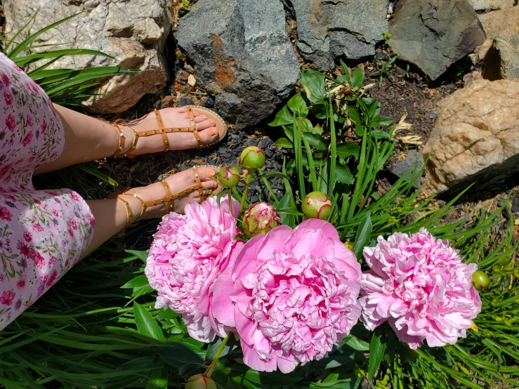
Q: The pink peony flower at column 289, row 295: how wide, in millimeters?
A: 170mm.
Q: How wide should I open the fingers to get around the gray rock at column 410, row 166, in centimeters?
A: 6.6cm.
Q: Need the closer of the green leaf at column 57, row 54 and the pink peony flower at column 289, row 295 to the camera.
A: The pink peony flower.
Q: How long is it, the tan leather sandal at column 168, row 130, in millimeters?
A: 233mm.
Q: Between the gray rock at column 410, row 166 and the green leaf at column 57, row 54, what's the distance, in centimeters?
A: 73.5cm.
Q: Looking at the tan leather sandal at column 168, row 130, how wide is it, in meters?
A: 0.091m.
